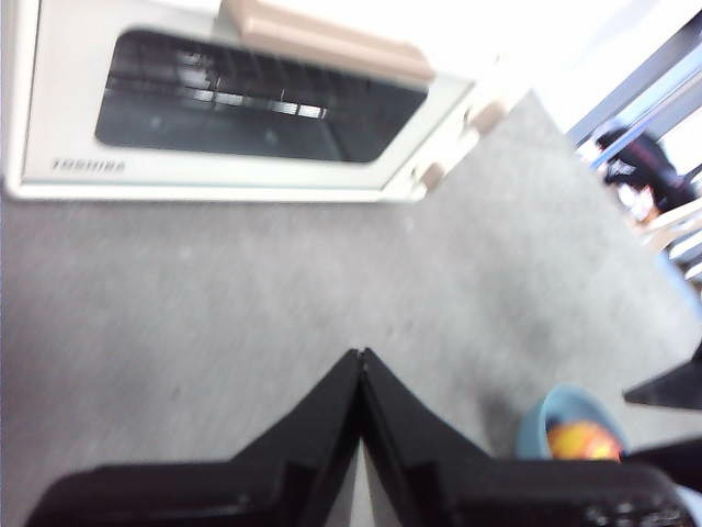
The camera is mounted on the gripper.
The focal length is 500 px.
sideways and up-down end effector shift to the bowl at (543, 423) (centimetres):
14.9 right, then 19.2 down
